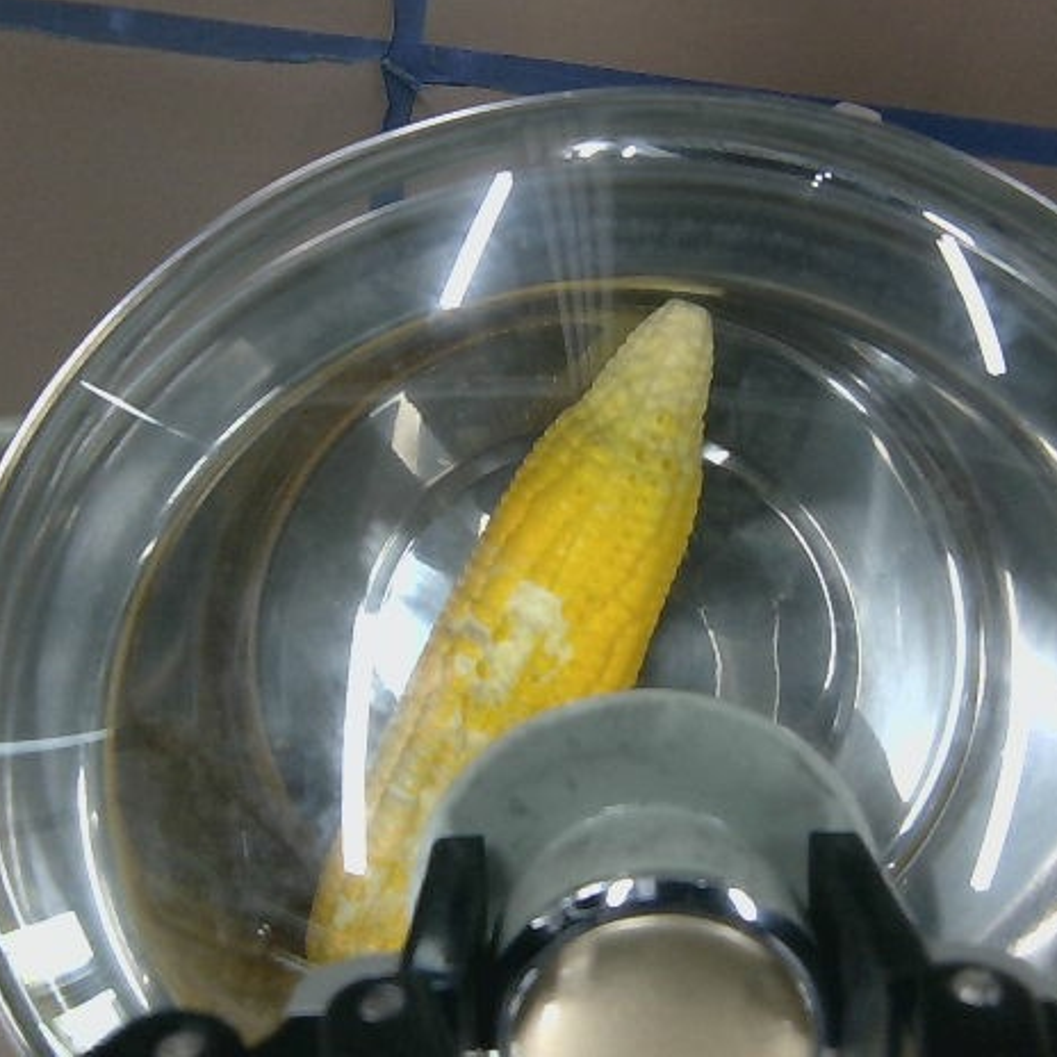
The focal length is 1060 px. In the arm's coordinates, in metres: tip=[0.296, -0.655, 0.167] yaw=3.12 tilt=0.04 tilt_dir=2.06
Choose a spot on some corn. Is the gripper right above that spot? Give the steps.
Corn: pixel (550, 613)
Spot straight below the gripper: (646, 895)
Offset right in the image ~ -0.015 m
Offset up in the image ~ 0.027 m
Image right, in the arm's axes = (cos(yaw), sin(yaw)) = (cos(3.12), sin(3.12)) = (-1.000, 0.022)
Image up, in the arm's axes = (-sin(yaw), cos(yaw)) = (-0.022, -1.000)
Move = offset right * image right + offset up * image up = -0.015 * (-1.000, 0.022) + 0.027 * (-0.022, -1.000) = (0.014, -0.027) m
Target = tip + move = (0.296, -0.655) + (0.014, -0.027) = (0.310, -0.682) m
Distance to move = sqrt(0.014**2 + (-0.027)**2) = 0.030 m
Lined up (within 0.02 m)? 0.030 >= 0.02, so no
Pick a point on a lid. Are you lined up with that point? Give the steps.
Lid: pixel (985, 561)
Spot straight below the gripper: (646, 895)
Offset right in the image ~ 0.089 m
Offset up in the image ~ 0.031 m
Image right, in the arm's axes = (cos(yaw), sin(yaw)) = (cos(3.12), sin(3.12)) = (-1.000, 0.022)
Image up, in the arm's axes = (-sin(yaw), cos(yaw)) = (-0.022, -1.000)
Move = offset right * image right + offset up * image up = 0.089 * (-1.000, 0.022) + 0.031 * (-0.022, -1.000) = (-0.090, -0.029) m
Target = tip + move = (0.296, -0.655) + (-0.090, -0.029) = (0.206, -0.684) m
Distance to move = sqrt((-0.090)**2 + (-0.029)**2) = 0.095 m
Lined up (within 0.02 m)? 0.095 >= 0.02, so no
